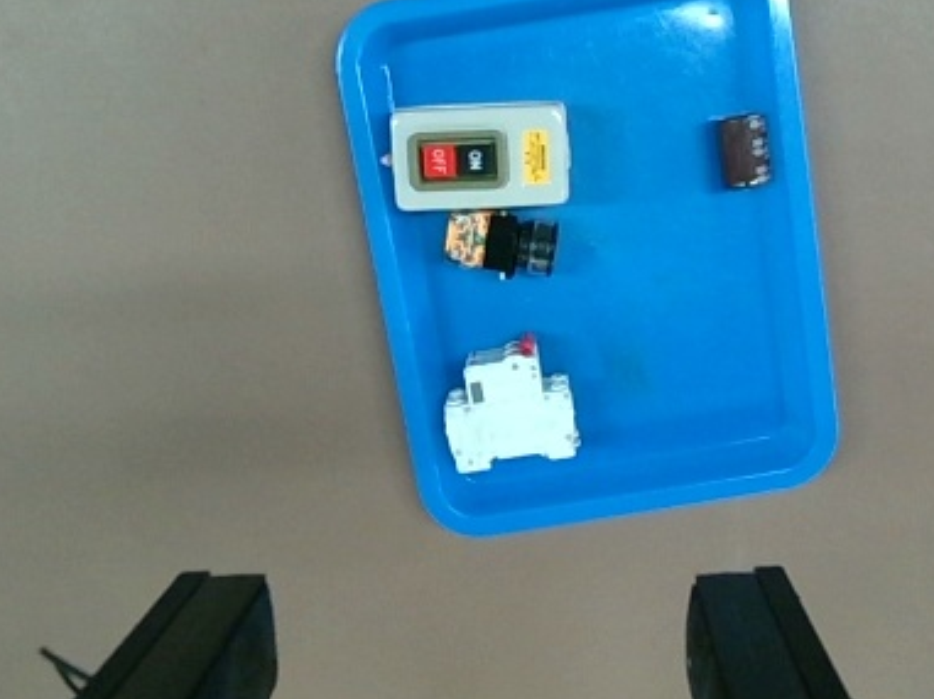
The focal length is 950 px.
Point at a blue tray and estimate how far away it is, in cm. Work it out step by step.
Location: (677, 312)
Endpoints: (379, 276), (812, 207)
Apparent size = sqrt((812 - 379)^2 + (276 - 207)^2) = 438 px
Physical size: about 26.4 cm
Depth = focal length * physical size / apparent size = 950 * 26.4 / 438 = 57.3 cm
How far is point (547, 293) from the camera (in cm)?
60.5
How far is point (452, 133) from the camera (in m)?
0.532
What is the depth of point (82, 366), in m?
0.612
